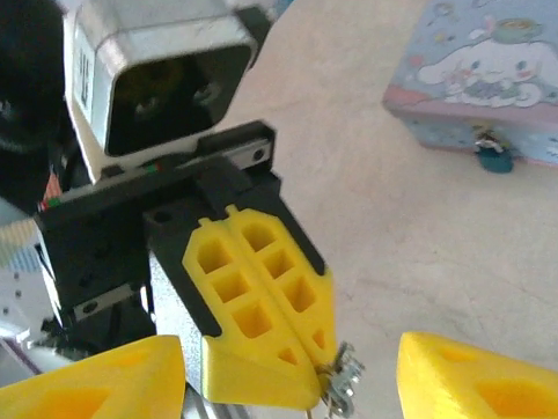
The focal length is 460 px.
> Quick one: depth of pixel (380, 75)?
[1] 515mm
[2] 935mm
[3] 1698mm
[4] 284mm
1
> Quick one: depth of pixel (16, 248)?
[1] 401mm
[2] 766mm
2
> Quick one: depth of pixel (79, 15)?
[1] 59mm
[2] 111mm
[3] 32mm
2
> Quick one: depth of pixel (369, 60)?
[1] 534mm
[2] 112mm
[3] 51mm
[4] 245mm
1
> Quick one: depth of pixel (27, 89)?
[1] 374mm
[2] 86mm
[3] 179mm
3
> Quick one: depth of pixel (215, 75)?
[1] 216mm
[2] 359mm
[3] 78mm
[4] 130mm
4
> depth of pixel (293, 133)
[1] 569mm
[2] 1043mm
1
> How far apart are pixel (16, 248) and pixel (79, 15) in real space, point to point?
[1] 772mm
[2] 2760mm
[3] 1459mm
1
